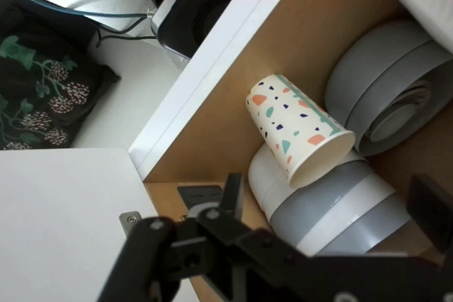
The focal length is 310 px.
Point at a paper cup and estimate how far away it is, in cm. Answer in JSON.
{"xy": [308, 141], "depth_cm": 29.9}
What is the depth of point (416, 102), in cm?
40.3
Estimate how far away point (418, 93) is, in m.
0.386
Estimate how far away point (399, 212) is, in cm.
36.7
